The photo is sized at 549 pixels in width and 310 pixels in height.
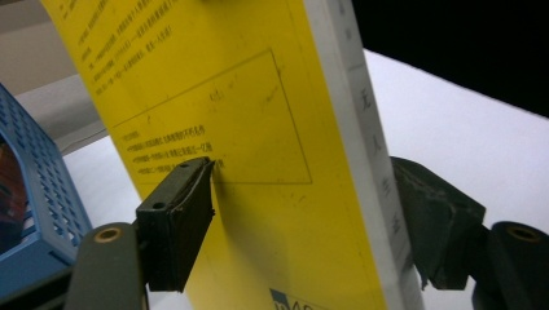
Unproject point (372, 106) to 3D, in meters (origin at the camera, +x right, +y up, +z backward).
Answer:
(0.028, 0.014, -0.079)

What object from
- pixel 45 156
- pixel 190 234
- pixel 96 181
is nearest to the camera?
pixel 190 234

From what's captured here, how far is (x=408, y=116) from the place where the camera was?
1.109 feet

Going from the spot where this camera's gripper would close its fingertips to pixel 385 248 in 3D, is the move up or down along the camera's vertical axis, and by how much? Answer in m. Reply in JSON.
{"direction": "down", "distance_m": 0.020}

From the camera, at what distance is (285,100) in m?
0.08

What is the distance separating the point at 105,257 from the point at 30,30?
162.8cm

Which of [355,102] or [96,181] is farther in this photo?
[96,181]

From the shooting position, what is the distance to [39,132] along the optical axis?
0.32 metres

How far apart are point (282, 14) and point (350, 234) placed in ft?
0.22

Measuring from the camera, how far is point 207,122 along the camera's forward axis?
0.11m

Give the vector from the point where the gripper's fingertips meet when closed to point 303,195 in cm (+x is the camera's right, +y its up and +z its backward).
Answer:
(0.0, -0.6, 2.1)

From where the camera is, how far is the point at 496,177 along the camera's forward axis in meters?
0.26

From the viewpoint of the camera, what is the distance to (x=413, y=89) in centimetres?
37.5

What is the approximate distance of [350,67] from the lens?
0.236ft

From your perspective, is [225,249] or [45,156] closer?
[225,249]

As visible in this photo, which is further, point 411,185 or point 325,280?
point 325,280

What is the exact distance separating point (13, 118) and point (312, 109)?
1.034ft

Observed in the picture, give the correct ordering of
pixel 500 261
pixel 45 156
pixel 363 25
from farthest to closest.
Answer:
pixel 363 25 > pixel 45 156 > pixel 500 261

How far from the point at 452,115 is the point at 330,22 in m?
0.33

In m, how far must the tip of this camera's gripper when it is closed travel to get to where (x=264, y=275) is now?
0.05

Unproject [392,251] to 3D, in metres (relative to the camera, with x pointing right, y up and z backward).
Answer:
(0.036, -0.029, -0.084)

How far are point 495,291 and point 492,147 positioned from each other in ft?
0.95

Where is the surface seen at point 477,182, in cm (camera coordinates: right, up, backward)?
(19.1, -2.6, -26.2)

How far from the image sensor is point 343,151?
0.254ft

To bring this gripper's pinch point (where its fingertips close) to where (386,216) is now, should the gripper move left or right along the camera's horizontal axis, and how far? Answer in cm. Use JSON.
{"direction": "right", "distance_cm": 2.4}

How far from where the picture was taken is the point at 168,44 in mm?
112
